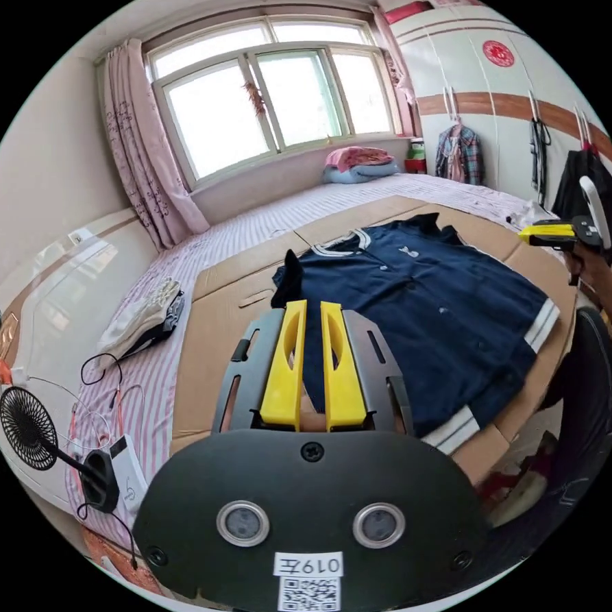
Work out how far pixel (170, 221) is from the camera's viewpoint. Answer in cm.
Approximately 160.9 cm.

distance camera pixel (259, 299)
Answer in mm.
Estimated at 596 mm.

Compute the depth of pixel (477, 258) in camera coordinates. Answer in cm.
It's about 42.5 cm away.

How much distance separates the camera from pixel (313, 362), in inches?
Depth: 14.2 in.

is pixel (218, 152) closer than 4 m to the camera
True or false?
true

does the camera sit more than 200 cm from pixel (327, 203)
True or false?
false

